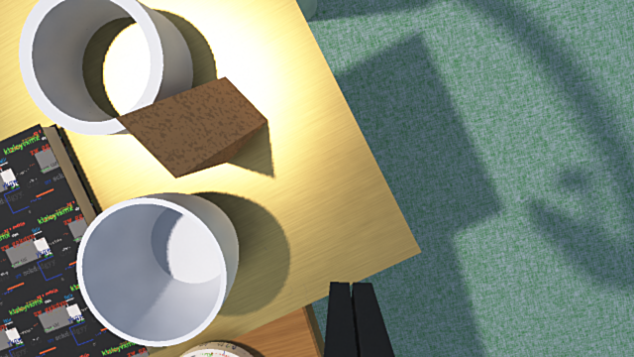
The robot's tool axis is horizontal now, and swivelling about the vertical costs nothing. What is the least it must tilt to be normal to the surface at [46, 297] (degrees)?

approximately 90 degrees

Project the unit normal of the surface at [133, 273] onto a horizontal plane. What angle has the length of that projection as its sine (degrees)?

approximately 77 degrees

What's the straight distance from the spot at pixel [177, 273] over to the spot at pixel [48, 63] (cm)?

approximately 17 centimeters

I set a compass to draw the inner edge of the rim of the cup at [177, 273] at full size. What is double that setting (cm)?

approximately 9 centimeters

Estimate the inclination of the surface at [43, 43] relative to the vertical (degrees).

approximately 0 degrees

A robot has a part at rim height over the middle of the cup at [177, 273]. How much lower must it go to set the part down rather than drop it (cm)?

approximately 6 centimeters

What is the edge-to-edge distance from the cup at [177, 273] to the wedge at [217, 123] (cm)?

approximately 2 centimeters

